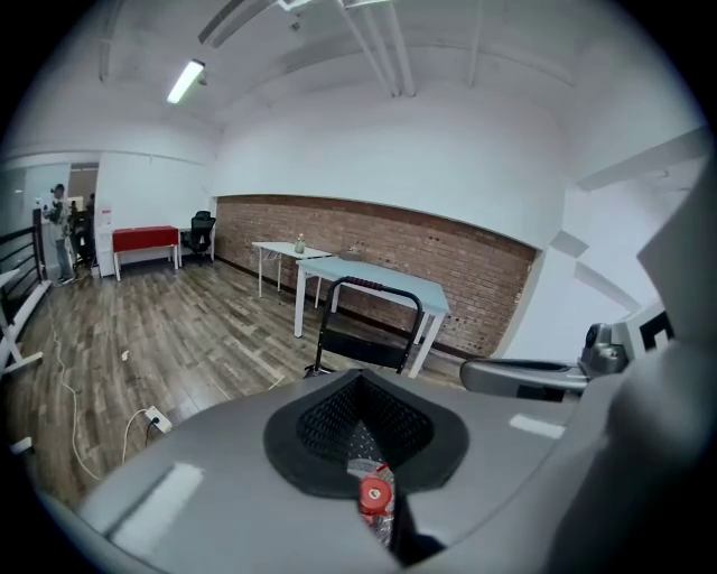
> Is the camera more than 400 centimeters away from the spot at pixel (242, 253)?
nope
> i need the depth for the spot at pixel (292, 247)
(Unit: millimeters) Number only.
2002
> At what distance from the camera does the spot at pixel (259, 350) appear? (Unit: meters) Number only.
1.251
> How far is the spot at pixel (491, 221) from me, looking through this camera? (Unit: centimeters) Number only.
126.0
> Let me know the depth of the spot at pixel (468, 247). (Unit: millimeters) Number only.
1484
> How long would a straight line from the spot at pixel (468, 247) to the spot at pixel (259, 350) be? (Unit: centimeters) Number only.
216.8
